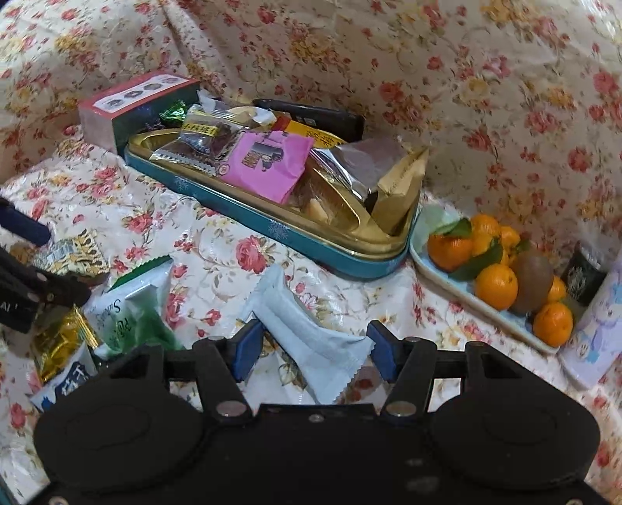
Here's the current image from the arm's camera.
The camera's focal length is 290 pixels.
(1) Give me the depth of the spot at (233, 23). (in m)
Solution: It's about 0.286m away.
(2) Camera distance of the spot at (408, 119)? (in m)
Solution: The depth is 0.287m.
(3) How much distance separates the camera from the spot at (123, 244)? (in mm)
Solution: The camera is 184mm from the spot at (123, 244).
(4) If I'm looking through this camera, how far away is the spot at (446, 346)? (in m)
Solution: About 0.184m.
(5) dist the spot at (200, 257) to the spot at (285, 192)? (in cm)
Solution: Estimated: 8.1cm.
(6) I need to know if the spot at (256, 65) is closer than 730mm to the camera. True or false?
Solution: true
